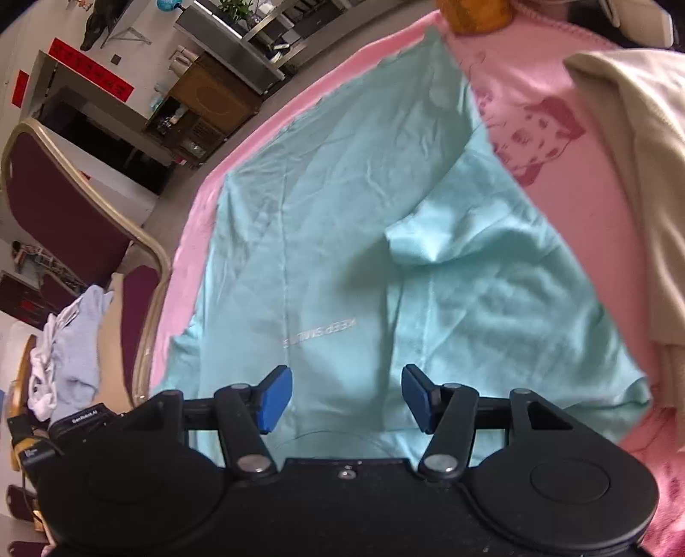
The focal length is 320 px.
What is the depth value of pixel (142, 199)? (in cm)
~301.1 cm.
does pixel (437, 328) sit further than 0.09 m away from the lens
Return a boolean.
True
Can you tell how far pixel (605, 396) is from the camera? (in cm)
~10.1 cm.
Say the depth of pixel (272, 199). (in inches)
~13.9 in.
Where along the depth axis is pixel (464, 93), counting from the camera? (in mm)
~224 mm.
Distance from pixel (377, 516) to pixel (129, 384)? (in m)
~0.511 m.
